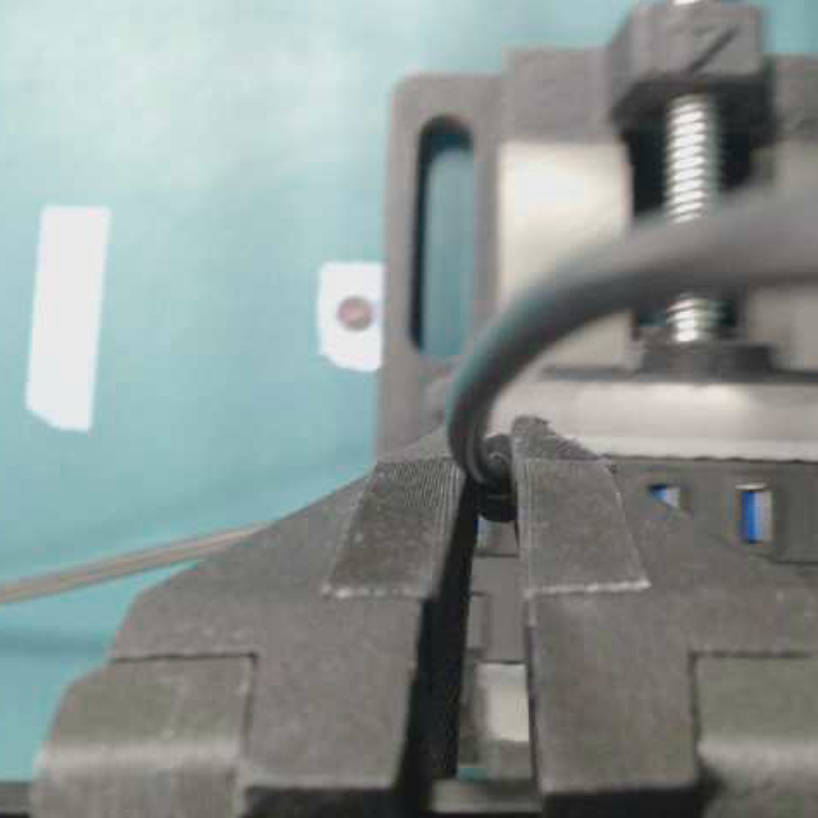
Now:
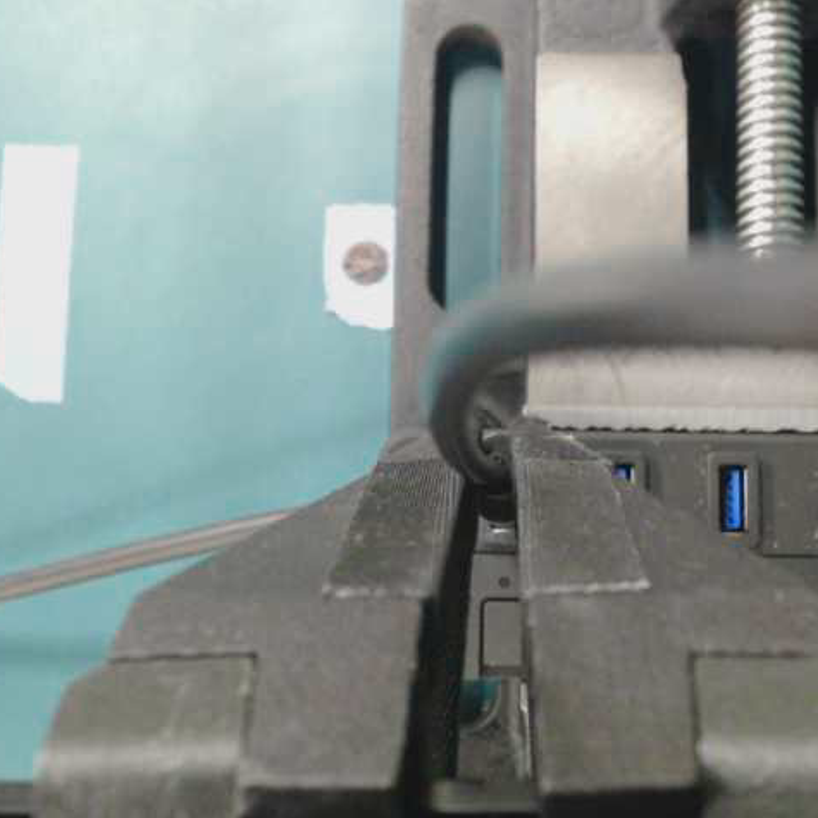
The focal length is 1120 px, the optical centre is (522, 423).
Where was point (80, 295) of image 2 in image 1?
[106, 338]
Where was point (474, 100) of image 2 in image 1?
[448, 179]
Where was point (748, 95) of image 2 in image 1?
[676, 180]
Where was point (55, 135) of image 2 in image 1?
[89, 200]
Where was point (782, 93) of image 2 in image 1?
[710, 179]
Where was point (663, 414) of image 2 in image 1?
[601, 442]
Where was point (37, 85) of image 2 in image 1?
[73, 157]
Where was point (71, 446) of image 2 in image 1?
[95, 468]
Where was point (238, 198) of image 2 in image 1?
[246, 257]
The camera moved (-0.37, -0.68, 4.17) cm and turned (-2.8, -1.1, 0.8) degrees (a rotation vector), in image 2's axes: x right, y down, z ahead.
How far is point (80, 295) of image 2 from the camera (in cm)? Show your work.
Same point in image 1: (106, 338)
Lens distortion: small
Corrected for the turn = (106, 338) rotated by (2.8, 1.1, -0.8) degrees = (127, 289)
Parallax in x = 127 - 80 = 47 px
Pixels from centre = 127 - 522 = -395 px
Depth = (focal length * move right - pixels from centre * move ahead) / parallax = (1120 * (-0.37) - (-395) * 4.17) / 47 = (-414.4 - (-1647.15)) / 47 = 1232.75 / 47 = 26.2 cm
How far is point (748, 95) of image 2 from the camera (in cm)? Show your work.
Same point in image 1: (676, 180)
Lens distortion: small
Corrected for the turn = (676, 180) rotated by (2.8, 1.1, -0.8) degrees = (696, 119)
Parallax in x = 696 - 748 = -52 px
Pixels from centre = 696 - 522 = 174 px
Depth = (focal length * move right - pixels from centre * move ahead) / parallax = (1120 * (-0.37) - 174 * 4.17) / (-52) = (-414.4 - 725.58) / (-52) = -1139.98 / (-52) = 21.9 cm
